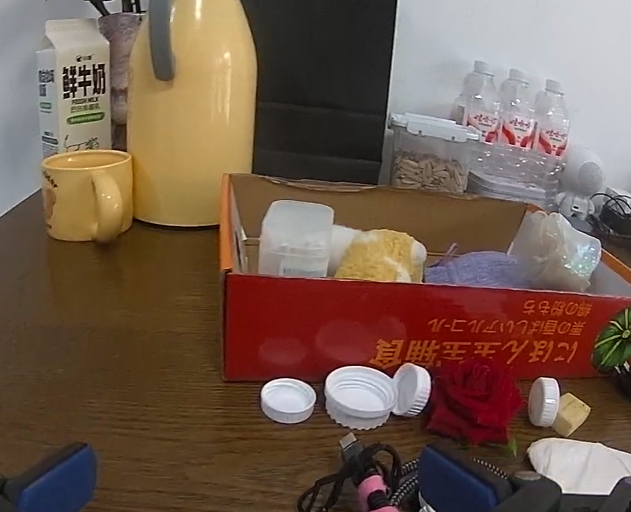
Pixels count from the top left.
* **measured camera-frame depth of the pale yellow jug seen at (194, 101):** 0.474 m
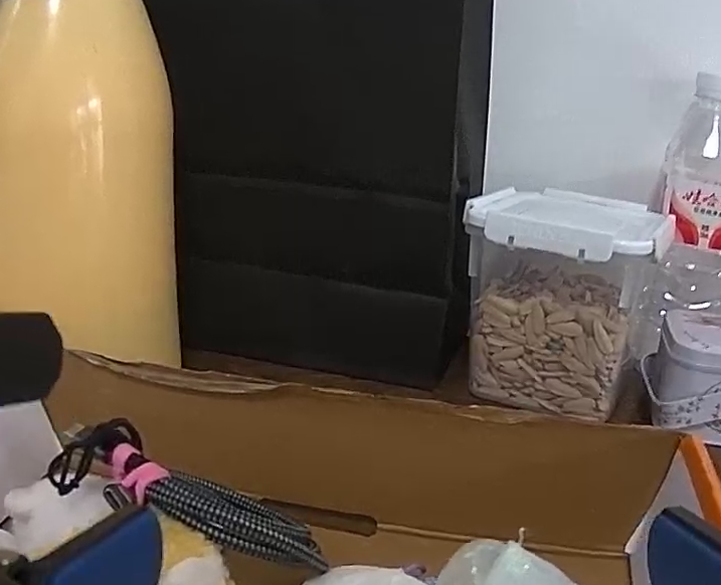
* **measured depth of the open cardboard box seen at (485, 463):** 0.316 m
